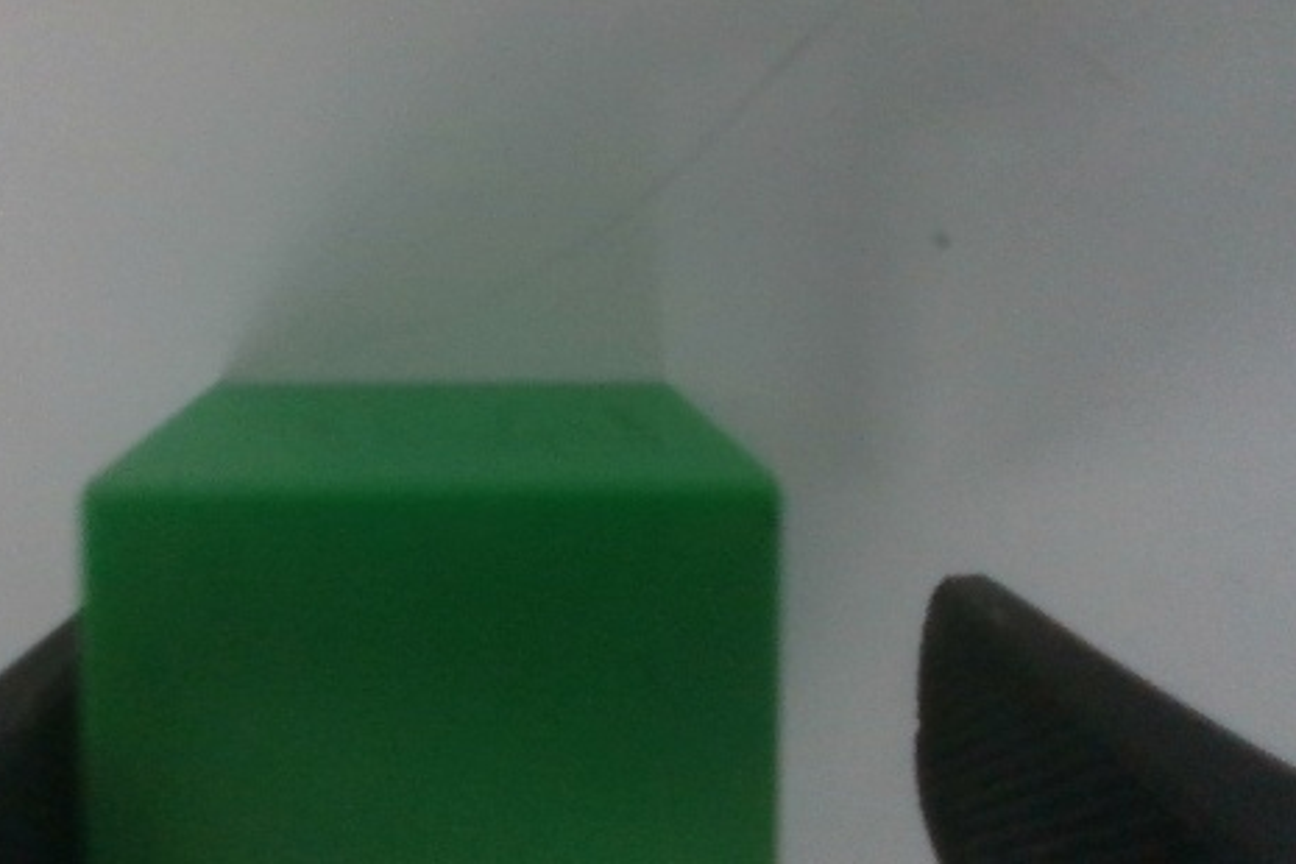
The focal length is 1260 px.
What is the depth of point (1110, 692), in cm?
9.2
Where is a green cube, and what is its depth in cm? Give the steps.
Position in the image: (433, 614)
Opposite edges: (82, 622), (776, 622)
Apparent span = 776 - 82 = 694 px
Actual span ~ 5.7 cm
Depth = focal length * actual span / apparent span = 1260 * 5.7 / 694 = 10.3 cm
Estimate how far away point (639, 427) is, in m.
0.126
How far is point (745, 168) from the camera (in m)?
0.144
